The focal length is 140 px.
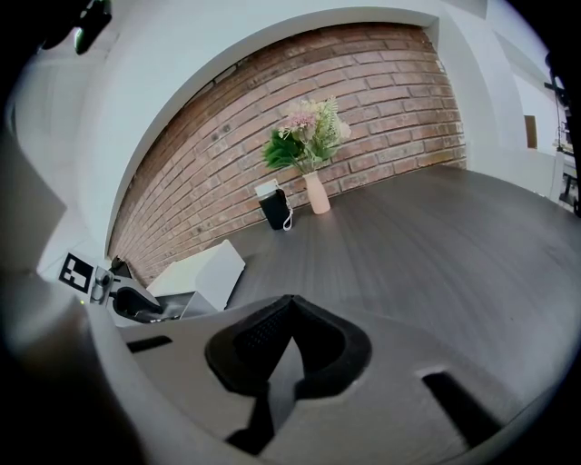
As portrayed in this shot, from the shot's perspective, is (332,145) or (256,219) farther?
(256,219)

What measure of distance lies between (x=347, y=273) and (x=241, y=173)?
563 mm

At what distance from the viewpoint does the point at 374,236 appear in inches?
9.20

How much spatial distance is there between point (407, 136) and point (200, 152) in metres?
0.899

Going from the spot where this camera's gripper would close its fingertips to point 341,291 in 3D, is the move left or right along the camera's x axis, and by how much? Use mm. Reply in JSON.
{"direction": "right", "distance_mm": 74}

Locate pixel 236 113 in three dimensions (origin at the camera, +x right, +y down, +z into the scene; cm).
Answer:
(-22.9, -46.6, 44.2)

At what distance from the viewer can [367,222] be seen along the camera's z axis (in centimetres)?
28.4

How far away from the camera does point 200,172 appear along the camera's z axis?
0.572 meters

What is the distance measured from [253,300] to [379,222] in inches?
11.49

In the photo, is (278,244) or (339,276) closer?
(339,276)

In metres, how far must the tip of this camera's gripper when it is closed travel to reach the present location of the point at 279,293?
0.118

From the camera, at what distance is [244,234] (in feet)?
1.853

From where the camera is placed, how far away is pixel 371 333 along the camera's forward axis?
0.107 meters

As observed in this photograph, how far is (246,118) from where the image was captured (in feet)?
1.470

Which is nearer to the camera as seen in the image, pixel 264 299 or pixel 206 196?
pixel 264 299

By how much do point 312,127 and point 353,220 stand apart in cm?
24.2

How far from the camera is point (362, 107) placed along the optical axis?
37.4 centimetres

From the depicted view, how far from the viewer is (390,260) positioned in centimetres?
17.4

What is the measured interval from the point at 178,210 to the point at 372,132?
1068 millimetres

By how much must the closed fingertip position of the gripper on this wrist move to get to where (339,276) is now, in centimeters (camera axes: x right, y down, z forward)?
(7.7, 2.0, 8.7)

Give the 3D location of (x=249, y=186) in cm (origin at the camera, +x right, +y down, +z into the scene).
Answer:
(-19.1, -18.2, 57.6)

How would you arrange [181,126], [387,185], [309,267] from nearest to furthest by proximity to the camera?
[309,267] < [387,185] < [181,126]

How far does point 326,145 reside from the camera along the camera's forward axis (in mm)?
299

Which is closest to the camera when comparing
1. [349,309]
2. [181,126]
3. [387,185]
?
[349,309]

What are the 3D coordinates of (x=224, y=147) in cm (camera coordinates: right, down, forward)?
(-29.4, -34.9, 51.0)

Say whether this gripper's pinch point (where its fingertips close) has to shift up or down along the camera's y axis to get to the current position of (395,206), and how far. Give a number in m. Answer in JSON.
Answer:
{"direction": "up", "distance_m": 0.104}

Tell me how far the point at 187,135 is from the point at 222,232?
1.749 ft
